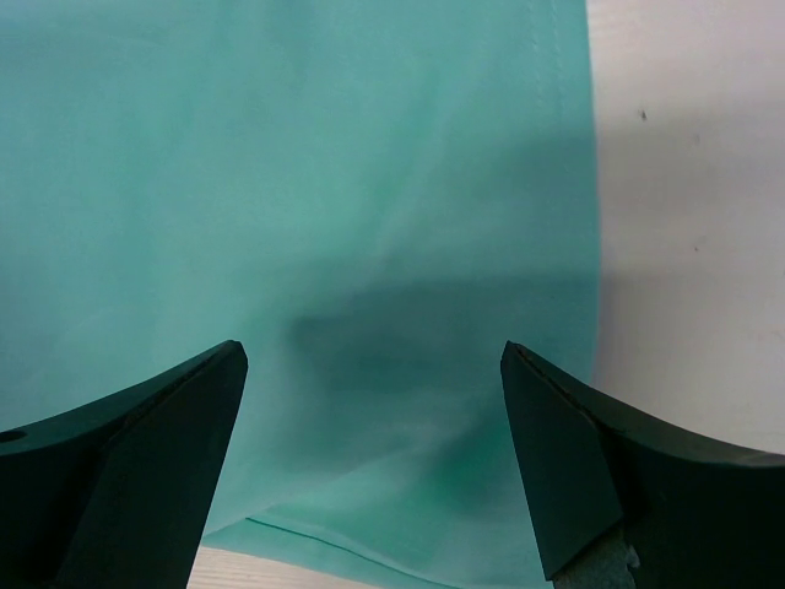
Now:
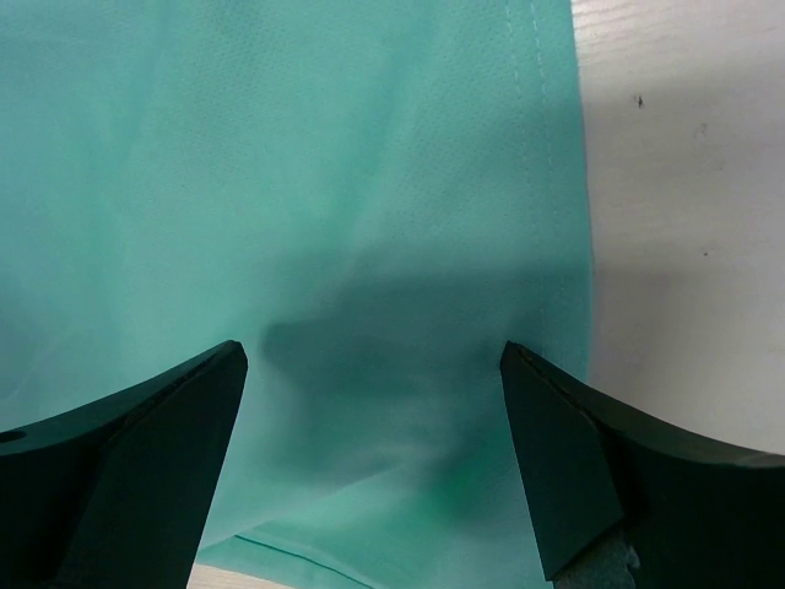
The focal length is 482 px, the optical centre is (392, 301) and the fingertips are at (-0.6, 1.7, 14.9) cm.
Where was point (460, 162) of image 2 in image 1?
[485, 168]
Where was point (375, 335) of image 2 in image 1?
[394, 330]
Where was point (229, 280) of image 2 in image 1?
[260, 275]
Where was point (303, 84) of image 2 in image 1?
[346, 90]
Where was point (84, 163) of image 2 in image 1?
[130, 158]
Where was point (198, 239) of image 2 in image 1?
[233, 235]
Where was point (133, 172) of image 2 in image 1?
[178, 168]
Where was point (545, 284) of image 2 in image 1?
[554, 288]
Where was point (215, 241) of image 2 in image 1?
[250, 237]
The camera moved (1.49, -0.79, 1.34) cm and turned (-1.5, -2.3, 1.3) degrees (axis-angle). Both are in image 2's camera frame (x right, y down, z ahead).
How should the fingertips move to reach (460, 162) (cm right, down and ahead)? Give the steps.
In image 1: (485, 168)
Lens distortion: small
Without the rotation = (485, 168) rotated by (1.5, 2.3, -1.3) degrees = (503, 151)
Disparity in x = 503 - 460 = 43 px
Pixels from centre = 503 - 392 = 111 px
Depth = (focal length * move right - pixels from centre * move ahead) / disparity = (482 * 1.49 - 111 * 1.34) / 43 = (718.18 - 148.74) / 43 = 569.44 / 43 = 13.2 cm
Right of the camera = (x - centre x) * depth / focal length = (460 - 392) * 13.2 / 482 = 1.9 cm
Down from the camera = (y - centre y) * depth / focal length = (162 - 301) * 13.2 / 482 = -3.8 cm
Offset = (right, down, depth) - fingertips = (1.9, -3.8, 13.2) - (-0.6, 1.7, 14.9) = (2.5, -5.5, -1.7) cm
Is that point where the fingertips would close? no
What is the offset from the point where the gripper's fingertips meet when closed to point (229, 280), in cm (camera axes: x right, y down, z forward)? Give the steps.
In image 1: (260, 275)
Lens distortion: small
Without the rotation = (260, 275) rotated by (1.5, 2.3, -1.3) degrees = (280, 265)
Disparity in x = 280 - 229 = 51 px
Pixels from centre = 280 - 392 = -112 px
Depth = (focal length * move right - pixels from centre * move ahead) / disparity = (482 * 1.49 - (-112) * 1.34) / 51 = (718.18 - (-150.08)) / 51 = 868.26 / 51 = 17.0 cm
Right of the camera = (x - centre x) * depth / focal length = (229 - 392) * 17.0 / 482 = -5.7 cm
Down from the camera = (y - centre y) * depth / focal length = (280 - 301) * 17.0 / 482 = -0.7 cm
Offset = (right, down, depth) - fingertips = (-5.7, -0.7, 17.0) - (-0.6, 1.7, 14.9) = (-5.1, -2.4, 2.1) cm
Is that point where the fingertips would close? no
